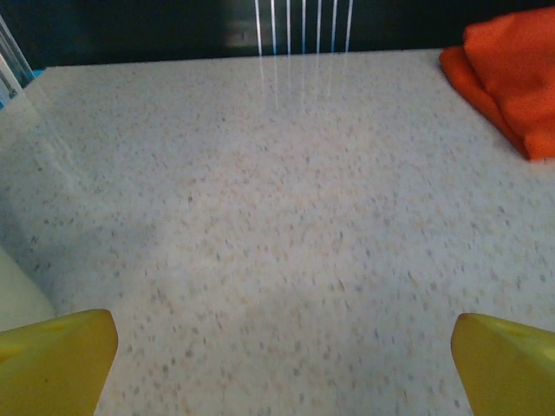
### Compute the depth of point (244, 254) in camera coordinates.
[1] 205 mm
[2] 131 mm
1

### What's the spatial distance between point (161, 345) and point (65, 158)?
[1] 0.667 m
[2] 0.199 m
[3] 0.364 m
2

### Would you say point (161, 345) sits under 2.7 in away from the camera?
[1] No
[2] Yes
1

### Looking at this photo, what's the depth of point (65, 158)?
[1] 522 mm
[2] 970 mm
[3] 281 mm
3

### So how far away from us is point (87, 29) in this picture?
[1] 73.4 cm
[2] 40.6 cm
2

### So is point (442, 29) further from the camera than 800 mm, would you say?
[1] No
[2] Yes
1

